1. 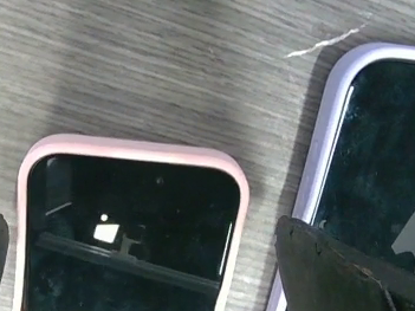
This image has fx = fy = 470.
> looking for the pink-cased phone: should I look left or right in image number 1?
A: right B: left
B
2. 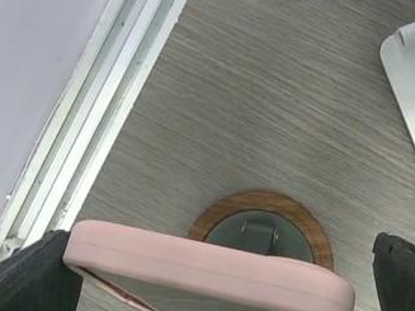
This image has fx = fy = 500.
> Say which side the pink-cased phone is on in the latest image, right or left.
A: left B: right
B
